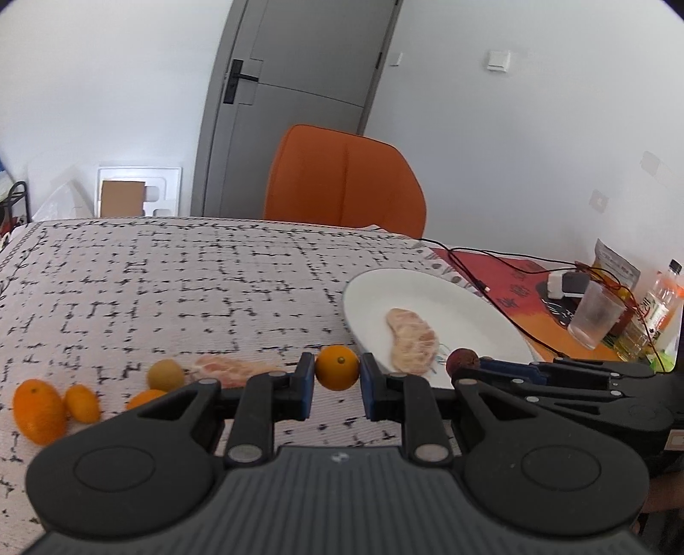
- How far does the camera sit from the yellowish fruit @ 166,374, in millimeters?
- Close to 177mm.
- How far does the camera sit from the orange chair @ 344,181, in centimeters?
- It's roughly 80.7cm from the lens.
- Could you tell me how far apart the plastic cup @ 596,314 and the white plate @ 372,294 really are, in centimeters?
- My estimate is 40.5cm.
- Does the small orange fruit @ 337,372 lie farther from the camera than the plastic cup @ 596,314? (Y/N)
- N
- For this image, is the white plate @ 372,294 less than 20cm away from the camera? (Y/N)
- N
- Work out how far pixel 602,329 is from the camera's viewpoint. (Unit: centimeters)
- I'd say 40.0cm.
